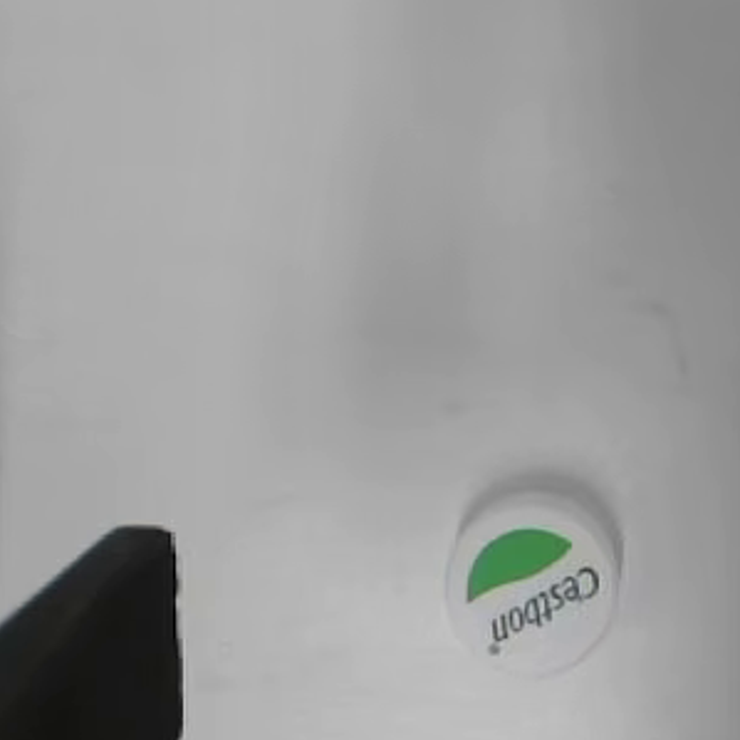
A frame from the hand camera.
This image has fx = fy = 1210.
Edge to edge, how wide is the white cap at pixel (533, 572)? A rough figure will do. Tell me briefly.
Probably around 3cm.
